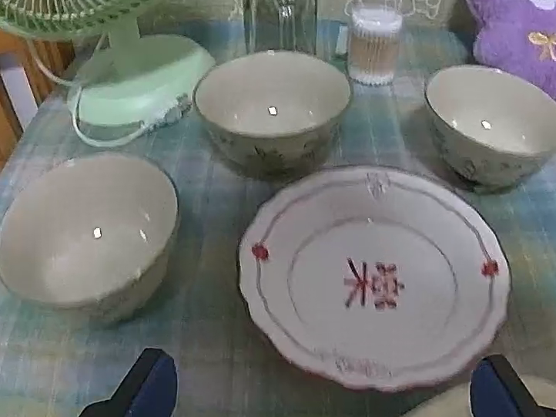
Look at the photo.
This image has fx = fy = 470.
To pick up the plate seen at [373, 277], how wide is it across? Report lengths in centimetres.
Probably around 17 cm.
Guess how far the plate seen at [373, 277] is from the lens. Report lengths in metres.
I'd say 0.32 m.
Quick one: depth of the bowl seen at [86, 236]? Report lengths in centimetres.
The bowl seen at [86, 236] sits about 31 cm away.
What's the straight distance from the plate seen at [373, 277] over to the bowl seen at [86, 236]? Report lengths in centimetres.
20 cm
